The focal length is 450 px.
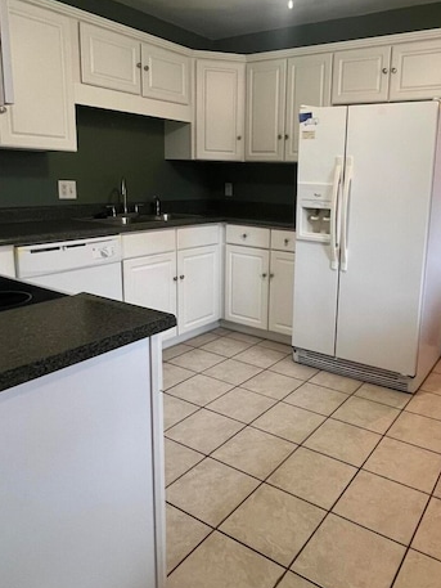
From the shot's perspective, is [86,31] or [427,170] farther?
[86,31]

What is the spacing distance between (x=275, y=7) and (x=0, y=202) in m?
2.30

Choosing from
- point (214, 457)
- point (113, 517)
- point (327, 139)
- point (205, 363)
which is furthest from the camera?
point (205, 363)

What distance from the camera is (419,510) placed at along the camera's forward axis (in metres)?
1.75

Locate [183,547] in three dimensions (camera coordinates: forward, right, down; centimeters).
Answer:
(169, -11, 87)

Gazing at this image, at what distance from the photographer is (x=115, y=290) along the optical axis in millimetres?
2878

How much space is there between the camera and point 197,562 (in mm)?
1623

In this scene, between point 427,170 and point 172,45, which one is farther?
point 172,45

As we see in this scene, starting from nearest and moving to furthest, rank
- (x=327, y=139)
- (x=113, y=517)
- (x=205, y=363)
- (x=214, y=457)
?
(x=113, y=517), (x=214, y=457), (x=327, y=139), (x=205, y=363)

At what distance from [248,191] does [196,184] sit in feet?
1.62

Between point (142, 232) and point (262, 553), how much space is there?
1.96m

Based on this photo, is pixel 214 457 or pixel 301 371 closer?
pixel 214 457

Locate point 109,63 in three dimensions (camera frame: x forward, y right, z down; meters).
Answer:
(2.94, -0.69, -1.50)

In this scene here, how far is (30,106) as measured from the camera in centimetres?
262

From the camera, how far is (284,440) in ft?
7.34

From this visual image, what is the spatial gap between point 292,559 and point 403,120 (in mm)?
2098

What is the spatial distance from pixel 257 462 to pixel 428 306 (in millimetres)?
1388

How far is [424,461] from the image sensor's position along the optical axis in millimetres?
2020

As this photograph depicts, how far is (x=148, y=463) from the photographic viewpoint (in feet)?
3.81

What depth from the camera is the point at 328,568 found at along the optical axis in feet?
5.07

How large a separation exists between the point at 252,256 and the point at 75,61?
1.70 metres

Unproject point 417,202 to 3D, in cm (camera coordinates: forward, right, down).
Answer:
(233, 109, -51)

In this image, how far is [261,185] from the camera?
3.90 m
